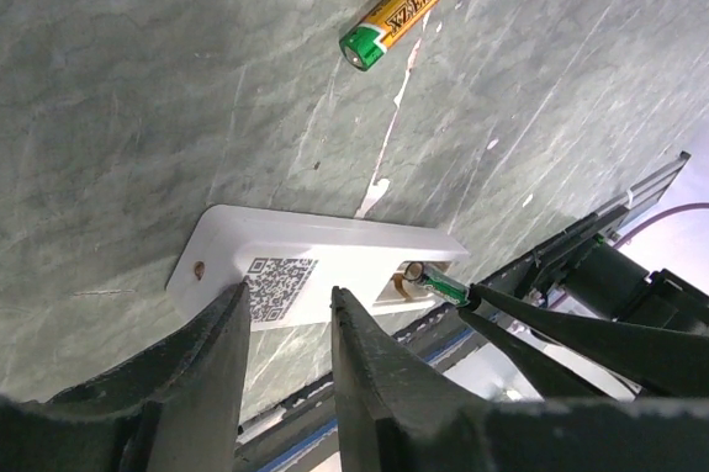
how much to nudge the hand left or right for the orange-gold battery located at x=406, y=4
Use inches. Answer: For the orange-gold battery located at x=406, y=4: 1.2 inches right.
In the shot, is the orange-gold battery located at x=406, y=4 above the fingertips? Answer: Yes.
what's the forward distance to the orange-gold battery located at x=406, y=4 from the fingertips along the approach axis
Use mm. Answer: About 55 millimeters along the axis.
